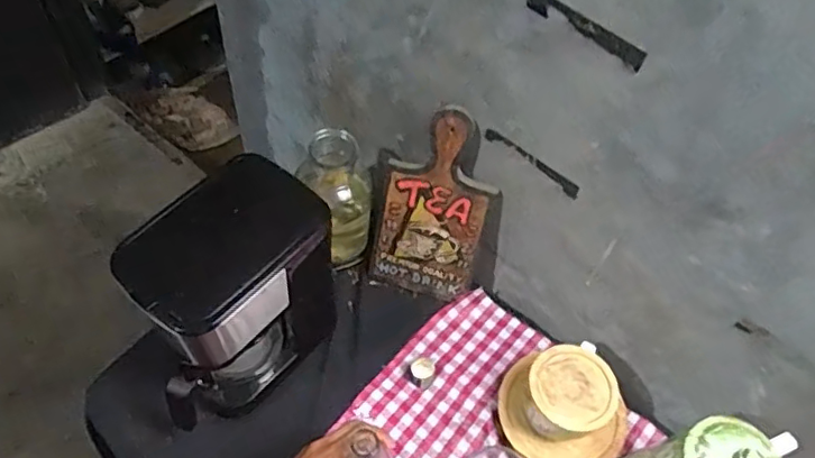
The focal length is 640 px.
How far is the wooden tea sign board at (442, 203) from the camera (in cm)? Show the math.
Edges: (451, 105), (439, 300)
True size ≈ 24.9 cm
Size in pixels = sqrt((451 - 439)^2 + (300 - 105)^2) = 195 px
Depth = focal length * true size / size in pixels = 640 * 24.9 / 195 = 81.7 cm
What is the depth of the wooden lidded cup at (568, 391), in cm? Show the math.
Edges: (565, 344), (565, 439)
True size ≈ 11.3 cm
Size in pixels = 439 - 344 = 95 px
Depth = focal length * true size / size in pixels = 640 * 11.3 / 95 = 76.1 cm
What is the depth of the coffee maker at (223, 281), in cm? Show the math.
Edges: (162, 333), (327, 205)
True size ≈ 23.7 cm
Size in pixels = sqrt((327 - 162)^2 + (333 - 205)^2) = 209 px
Depth = focal length * true size / size in pixels = 640 * 23.7 / 209 = 72.6 cm
